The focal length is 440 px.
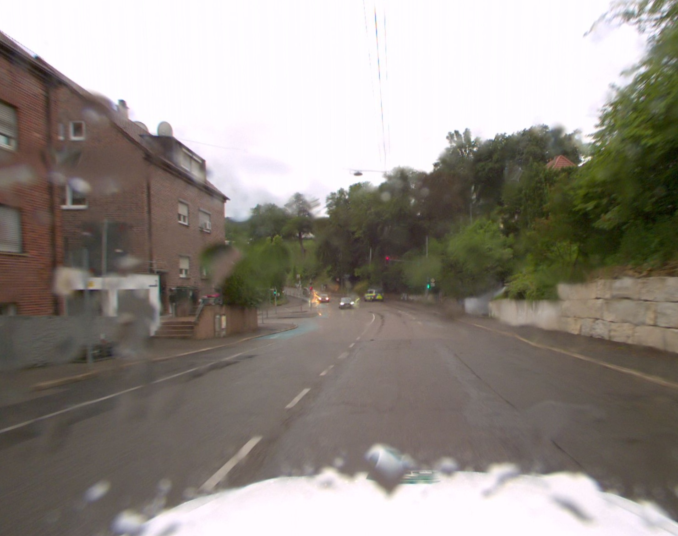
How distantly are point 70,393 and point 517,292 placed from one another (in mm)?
21180

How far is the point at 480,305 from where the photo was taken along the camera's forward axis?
121ft

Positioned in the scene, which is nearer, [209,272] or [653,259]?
[653,259]

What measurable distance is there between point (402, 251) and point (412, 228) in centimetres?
540

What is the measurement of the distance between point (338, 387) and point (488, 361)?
4.73 meters

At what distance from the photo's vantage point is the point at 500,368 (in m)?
9.55

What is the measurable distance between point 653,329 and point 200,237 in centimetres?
2389

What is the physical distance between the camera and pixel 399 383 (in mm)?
8131

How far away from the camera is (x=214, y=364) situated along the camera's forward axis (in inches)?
482

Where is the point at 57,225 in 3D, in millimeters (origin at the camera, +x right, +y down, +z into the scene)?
(-8857, -1272, 15783)

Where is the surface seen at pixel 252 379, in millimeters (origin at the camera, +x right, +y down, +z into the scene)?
(-1732, 2298, 9398)

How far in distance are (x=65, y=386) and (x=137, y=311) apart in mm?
10354

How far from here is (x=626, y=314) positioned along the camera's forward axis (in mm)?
12803

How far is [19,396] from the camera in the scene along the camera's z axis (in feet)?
29.0

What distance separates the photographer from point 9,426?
642cm

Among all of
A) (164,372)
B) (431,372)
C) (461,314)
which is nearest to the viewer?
(431,372)

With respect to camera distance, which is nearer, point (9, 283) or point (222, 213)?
point (9, 283)

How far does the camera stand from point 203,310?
2127 cm

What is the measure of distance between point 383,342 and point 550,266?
41.9 ft

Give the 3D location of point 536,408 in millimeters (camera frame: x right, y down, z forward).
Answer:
(2805, 1964, 5832)

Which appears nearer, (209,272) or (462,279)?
(209,272)

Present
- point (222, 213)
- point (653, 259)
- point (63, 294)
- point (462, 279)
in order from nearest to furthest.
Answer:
point (653, 259) < point (63, 294) < point (222, 213) < point (462, 279)

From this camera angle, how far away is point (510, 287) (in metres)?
26.7
